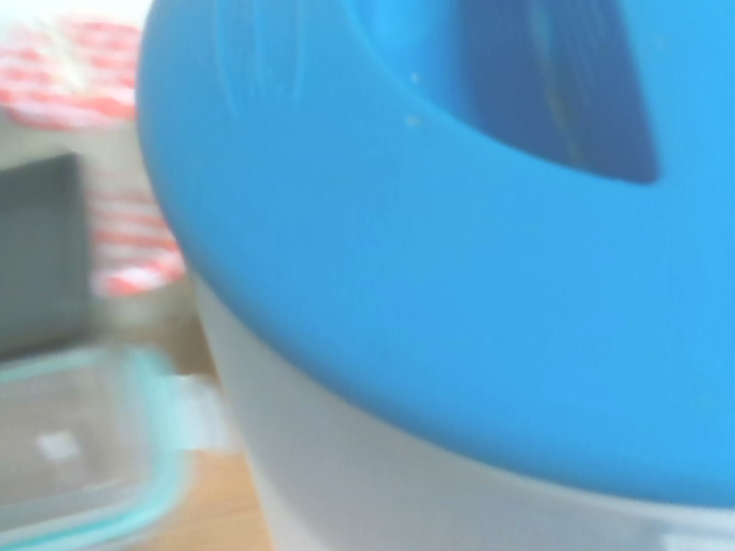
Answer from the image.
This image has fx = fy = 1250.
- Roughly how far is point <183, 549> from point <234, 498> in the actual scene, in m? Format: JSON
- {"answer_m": 0.037}
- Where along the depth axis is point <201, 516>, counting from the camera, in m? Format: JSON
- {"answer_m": 0.608}
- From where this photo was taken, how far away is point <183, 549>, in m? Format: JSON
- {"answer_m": 0.594}
